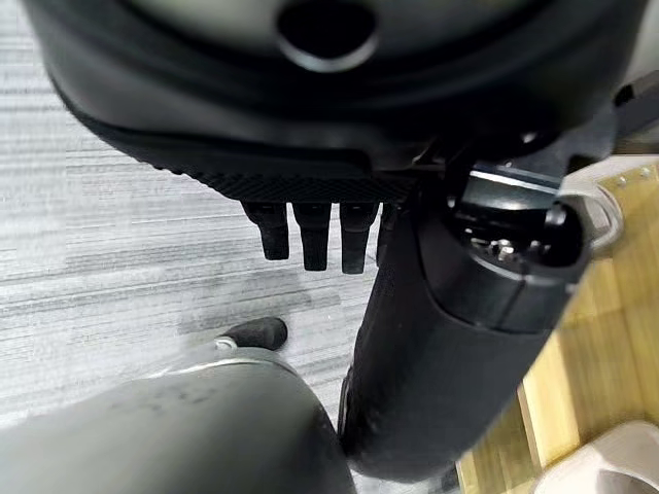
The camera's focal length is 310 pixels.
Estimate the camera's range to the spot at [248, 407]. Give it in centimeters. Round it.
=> 10 cm
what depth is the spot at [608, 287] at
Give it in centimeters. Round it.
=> 46 cm
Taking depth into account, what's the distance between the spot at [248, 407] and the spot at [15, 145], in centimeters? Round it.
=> 68 cm
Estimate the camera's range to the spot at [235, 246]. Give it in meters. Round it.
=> 0.57 m
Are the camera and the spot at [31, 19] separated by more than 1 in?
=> Yes
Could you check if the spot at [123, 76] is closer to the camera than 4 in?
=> Yes
